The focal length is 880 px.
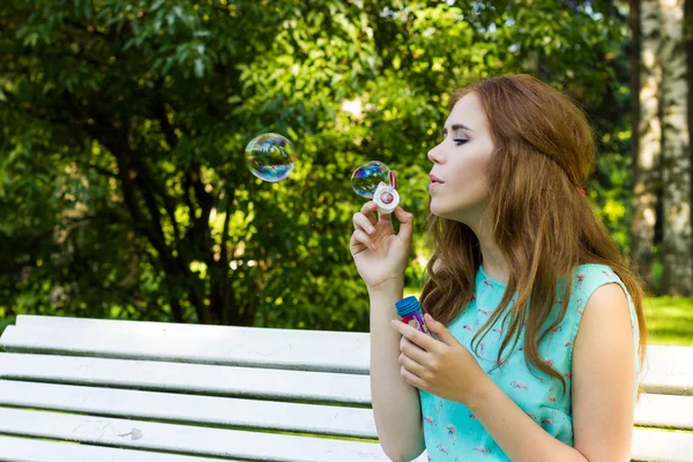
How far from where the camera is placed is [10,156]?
16.5 feet

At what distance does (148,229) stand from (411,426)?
163 inches

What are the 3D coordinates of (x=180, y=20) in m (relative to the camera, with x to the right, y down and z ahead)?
(-0.79, -1.01, 4.21)

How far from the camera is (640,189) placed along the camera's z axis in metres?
8.85

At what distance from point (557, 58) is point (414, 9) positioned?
0.94 meters

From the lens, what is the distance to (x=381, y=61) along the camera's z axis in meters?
4.70

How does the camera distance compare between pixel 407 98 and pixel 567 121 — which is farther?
pixel 407 98

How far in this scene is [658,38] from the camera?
8188 millimetres

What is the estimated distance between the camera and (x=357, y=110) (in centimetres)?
494

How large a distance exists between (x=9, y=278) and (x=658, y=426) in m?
4.71

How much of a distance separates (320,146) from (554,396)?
311 centimetres

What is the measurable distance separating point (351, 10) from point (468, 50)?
2.10ft

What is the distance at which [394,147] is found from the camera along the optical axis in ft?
14.9

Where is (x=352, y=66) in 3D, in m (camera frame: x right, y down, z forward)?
(0.03, -0.84, 4.48)

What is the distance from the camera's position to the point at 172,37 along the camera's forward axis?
14.7ft

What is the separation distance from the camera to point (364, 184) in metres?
2.41

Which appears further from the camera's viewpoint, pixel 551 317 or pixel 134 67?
pixel 134 67

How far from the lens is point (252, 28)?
15.4 ft

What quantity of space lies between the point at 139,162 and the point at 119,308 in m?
0.98

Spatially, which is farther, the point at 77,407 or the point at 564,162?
the point at 77,407

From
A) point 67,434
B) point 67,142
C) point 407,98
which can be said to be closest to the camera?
point 67,434

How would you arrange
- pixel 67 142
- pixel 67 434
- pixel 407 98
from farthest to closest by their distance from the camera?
pixel 67 142, pixel 407 98, pixel 67 434

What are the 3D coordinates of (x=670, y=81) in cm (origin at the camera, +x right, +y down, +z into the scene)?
(295, -136, 802)
